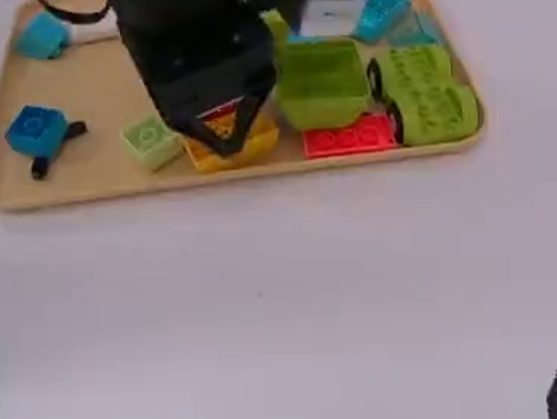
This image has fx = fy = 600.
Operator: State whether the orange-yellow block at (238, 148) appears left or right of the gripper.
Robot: left
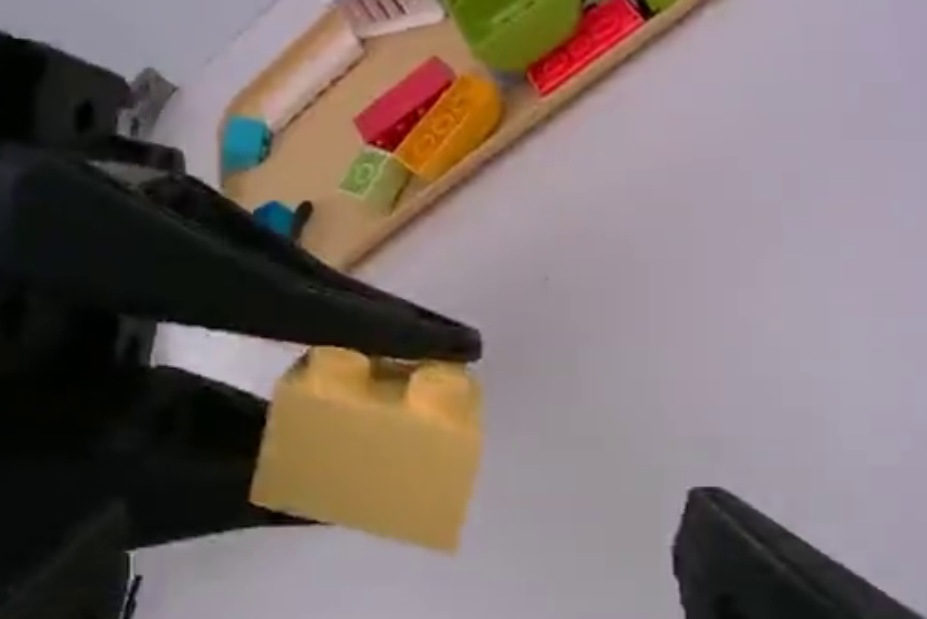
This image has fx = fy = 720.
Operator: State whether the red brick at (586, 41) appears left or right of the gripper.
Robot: right
